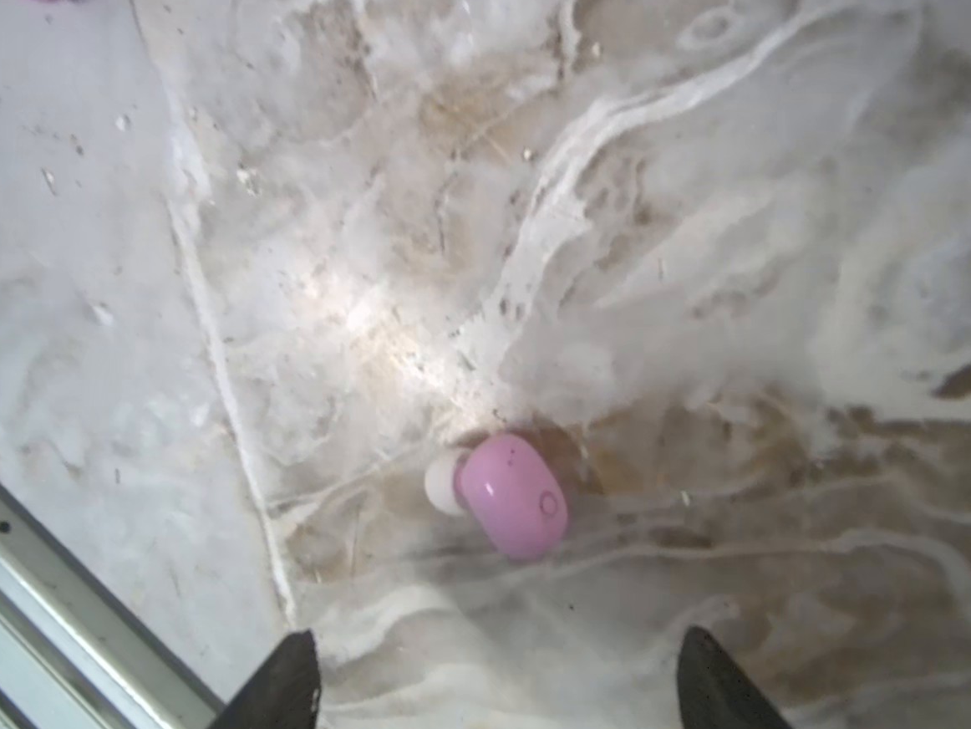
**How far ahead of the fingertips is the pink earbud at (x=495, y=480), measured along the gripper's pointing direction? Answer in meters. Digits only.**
0.017

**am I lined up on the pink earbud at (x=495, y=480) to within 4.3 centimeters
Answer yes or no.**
yes

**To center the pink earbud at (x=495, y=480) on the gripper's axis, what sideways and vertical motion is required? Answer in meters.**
0.001 left and 0.023 up

